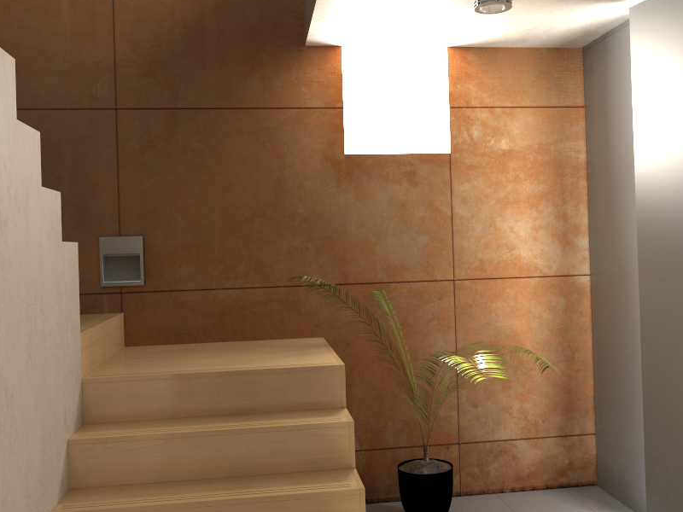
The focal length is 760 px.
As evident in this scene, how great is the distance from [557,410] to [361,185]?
170cm

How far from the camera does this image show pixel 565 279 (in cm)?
431

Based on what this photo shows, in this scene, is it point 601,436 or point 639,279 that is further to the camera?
point 601,436

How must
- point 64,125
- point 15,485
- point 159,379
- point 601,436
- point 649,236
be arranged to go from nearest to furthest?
point 15,485 → point 159,379 → point 649,236 → point 64,125 → point 601,436

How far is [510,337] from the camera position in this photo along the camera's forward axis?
14.0 ft

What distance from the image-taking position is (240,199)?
410 cm

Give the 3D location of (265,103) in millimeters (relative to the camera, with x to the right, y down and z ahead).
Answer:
(-414, -828, 4112)

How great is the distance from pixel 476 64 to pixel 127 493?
9.47 feet

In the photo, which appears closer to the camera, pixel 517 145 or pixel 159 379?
pixel 159 379

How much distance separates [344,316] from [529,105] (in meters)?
1.60

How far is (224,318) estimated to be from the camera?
4.09 metres

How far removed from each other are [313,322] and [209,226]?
2.51 feet

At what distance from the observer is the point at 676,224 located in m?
3.25

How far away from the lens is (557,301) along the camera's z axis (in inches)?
170

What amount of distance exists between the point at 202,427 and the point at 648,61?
2.50 meters

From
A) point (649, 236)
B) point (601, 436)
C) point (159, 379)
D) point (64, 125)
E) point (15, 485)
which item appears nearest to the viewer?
point (15, 485)

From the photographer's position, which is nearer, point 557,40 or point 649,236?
point 649,236

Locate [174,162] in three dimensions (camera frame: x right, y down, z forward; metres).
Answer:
(-0.89, -0.50, 4.06)

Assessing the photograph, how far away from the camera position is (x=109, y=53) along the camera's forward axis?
4.02 metres

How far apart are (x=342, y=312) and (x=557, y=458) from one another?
1.50 meters

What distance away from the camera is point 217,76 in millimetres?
4080

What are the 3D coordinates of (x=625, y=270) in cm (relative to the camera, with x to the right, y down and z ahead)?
(148, 7, 390)

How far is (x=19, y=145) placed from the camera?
7.56 feet
